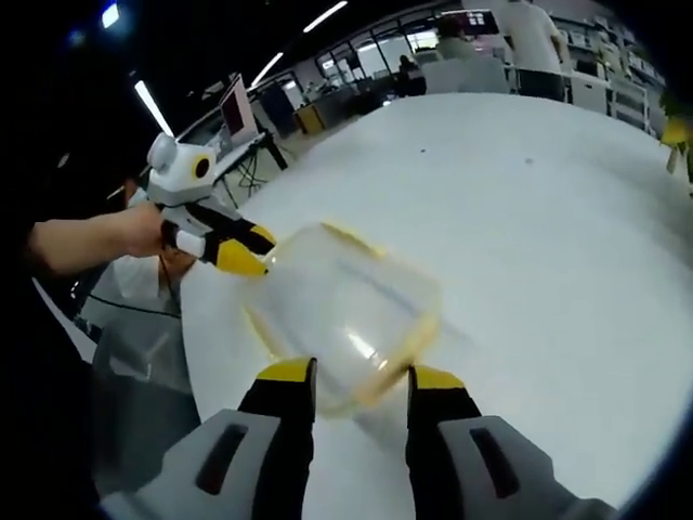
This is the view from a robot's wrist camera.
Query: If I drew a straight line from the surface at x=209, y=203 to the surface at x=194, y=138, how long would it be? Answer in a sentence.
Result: It comes to 6168 millimeters.
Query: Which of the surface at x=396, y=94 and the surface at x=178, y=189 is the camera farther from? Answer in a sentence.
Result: I'd go with the surface at x=396, y=94.
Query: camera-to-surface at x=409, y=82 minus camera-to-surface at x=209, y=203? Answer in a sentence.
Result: It's 3136 millimeters deeper.
